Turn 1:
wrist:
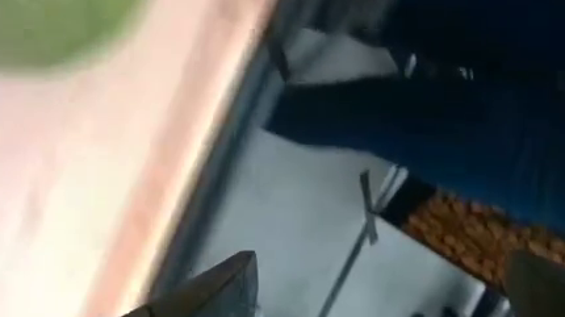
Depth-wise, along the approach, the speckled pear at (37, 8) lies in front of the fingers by 42 millimetres.
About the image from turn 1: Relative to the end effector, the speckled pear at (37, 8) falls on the left.
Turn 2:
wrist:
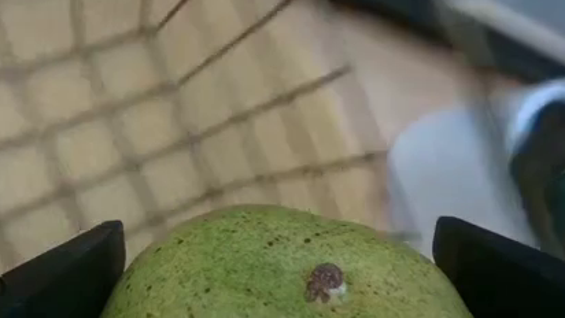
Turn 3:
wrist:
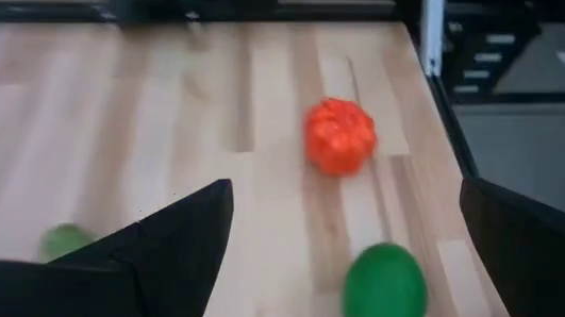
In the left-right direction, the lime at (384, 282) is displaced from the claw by 43 millimetres right.
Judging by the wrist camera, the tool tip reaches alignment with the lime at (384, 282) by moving down.
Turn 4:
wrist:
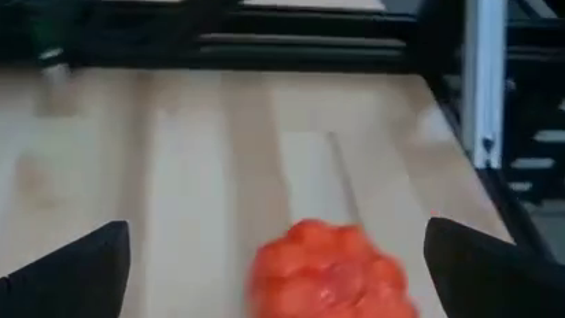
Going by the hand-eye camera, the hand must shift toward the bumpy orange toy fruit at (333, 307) down.
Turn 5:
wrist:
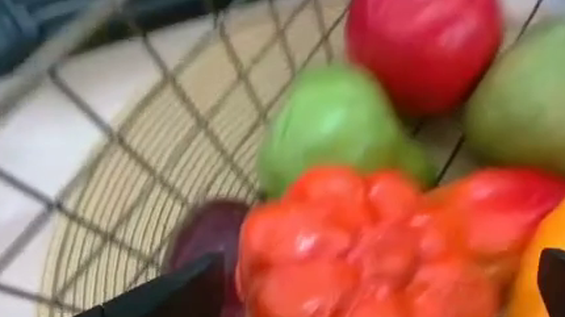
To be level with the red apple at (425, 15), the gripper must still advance 120 millimetres.
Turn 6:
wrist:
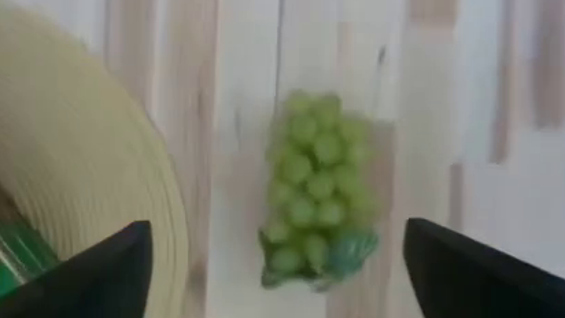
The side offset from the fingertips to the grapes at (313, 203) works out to 43 millimetres right.
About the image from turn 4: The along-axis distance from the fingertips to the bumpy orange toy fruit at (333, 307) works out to 54 millimetres.
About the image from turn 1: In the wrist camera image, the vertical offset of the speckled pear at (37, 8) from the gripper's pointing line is 65 millimetres up.
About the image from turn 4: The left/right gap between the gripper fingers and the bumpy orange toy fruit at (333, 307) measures 29 millimetres right.
